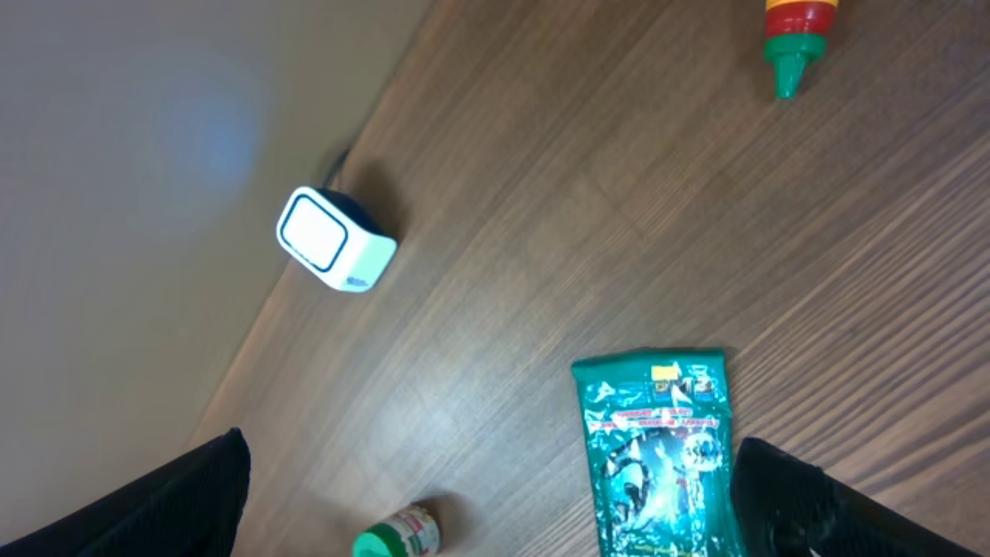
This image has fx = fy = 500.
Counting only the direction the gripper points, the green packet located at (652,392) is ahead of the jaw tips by 30 cm.
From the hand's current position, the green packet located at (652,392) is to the right.
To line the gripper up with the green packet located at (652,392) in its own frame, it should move 14 cm to the right and 21 cm down.
